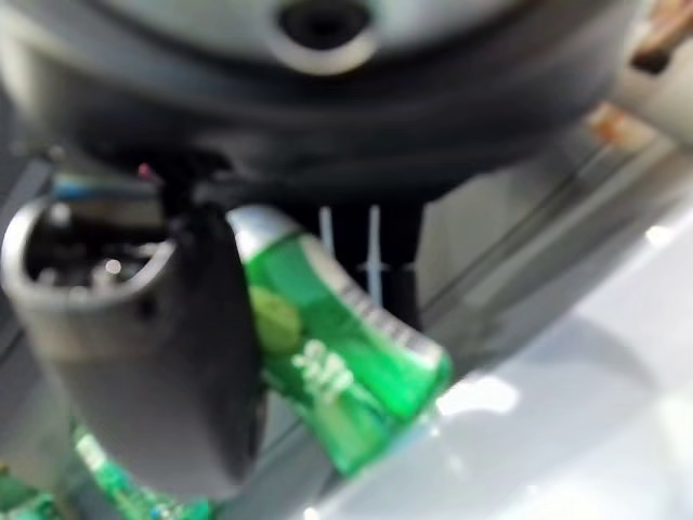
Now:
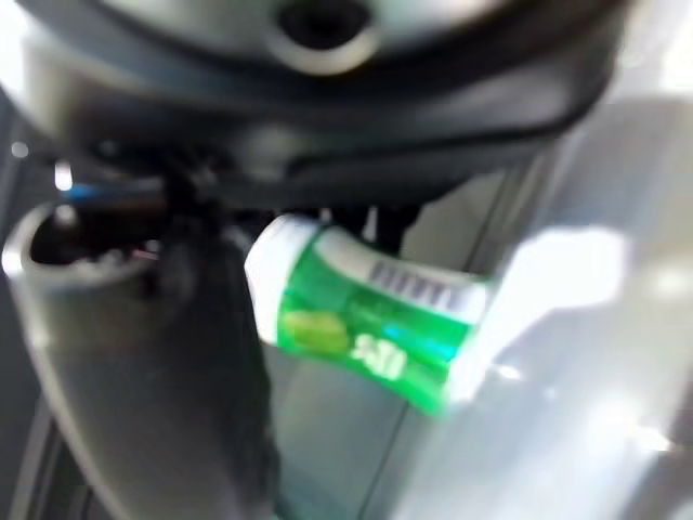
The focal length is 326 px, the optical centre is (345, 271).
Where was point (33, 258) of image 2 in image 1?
on the gripper
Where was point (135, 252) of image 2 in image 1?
on the gripper
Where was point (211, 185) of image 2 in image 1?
on the gripper
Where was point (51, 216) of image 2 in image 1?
on the gripper
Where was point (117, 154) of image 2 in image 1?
on the gripper
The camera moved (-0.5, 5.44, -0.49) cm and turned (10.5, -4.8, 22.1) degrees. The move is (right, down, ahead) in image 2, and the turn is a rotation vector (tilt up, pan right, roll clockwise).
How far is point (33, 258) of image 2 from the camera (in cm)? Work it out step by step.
In image 1: it moves with the camera, so can't triangulate
Estimated depth ≈ 5.2 cm
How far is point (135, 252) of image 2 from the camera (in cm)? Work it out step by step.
In image 1: it moves with the camera, so can't triangulate
Estimated depth ≈ 5.3 cm
